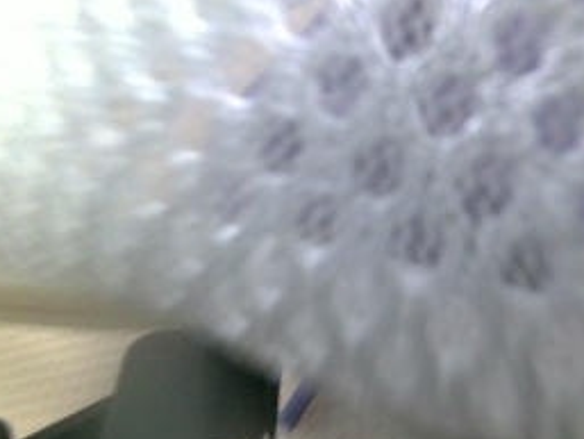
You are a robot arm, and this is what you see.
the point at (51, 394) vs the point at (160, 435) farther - the point at (51, 394)
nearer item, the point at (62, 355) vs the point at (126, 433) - the point at (126, 433)
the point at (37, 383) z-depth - 12.4 cm
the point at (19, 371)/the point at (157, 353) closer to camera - the point at (157, 353)
